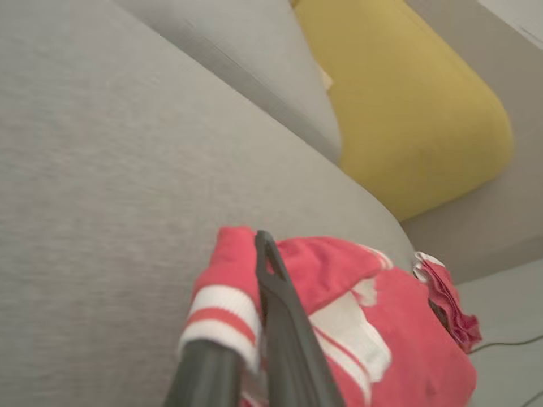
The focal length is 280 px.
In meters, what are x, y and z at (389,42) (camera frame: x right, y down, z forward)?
(0.352, -0.484, 0.861)

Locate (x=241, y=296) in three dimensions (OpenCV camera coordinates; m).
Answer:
(-0.008, 0.024, 0.069)

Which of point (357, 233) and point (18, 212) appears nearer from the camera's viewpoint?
point (18, 212)

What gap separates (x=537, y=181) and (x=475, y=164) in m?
0.192

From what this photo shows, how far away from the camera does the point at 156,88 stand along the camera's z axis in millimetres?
211

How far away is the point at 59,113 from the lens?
138 mm

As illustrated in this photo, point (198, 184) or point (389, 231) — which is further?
point (389, 231)

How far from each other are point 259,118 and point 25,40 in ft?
0.741

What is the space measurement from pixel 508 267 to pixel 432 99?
1.796ft

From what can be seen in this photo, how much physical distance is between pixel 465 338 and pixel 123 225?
0.525 m

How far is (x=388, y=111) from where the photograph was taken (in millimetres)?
764

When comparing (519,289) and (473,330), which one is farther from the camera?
(519,289)

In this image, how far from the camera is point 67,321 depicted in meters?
0.100

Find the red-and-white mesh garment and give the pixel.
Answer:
[426, 361]

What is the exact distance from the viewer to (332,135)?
2.339 ft

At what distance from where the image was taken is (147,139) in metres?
0.175

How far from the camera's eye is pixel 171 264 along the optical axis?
145mm

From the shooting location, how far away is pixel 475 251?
30.55 inches
